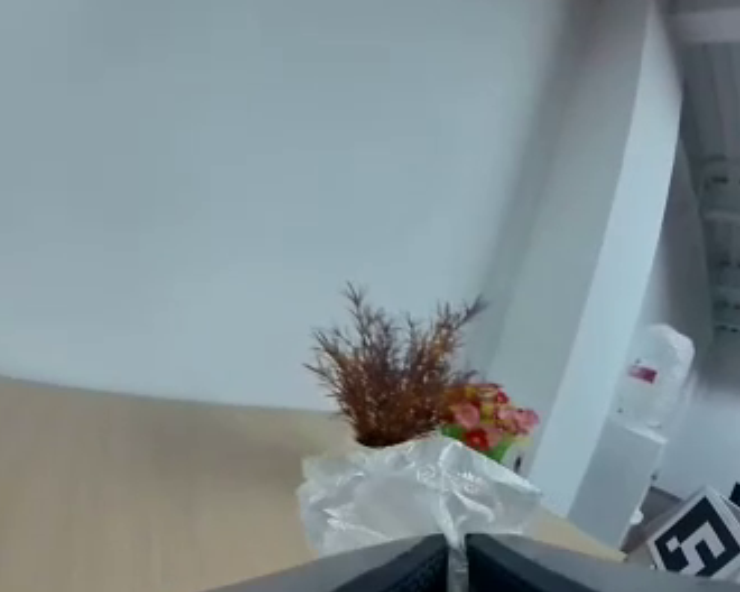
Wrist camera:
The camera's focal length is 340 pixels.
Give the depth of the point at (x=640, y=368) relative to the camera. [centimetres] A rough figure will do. Somewhere near 118 cm.
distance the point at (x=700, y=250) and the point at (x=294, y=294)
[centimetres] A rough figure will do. approx 380 cm
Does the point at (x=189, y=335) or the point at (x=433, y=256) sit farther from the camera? The point at (x=433, y=256) is further away.
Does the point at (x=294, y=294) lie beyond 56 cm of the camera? yes
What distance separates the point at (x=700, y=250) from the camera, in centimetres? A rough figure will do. Roughly 240 cm.
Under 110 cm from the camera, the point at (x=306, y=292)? yes
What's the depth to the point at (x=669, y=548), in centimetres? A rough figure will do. Roughly 12 cm.
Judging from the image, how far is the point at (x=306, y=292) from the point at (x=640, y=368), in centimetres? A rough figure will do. It's about 144 cm.
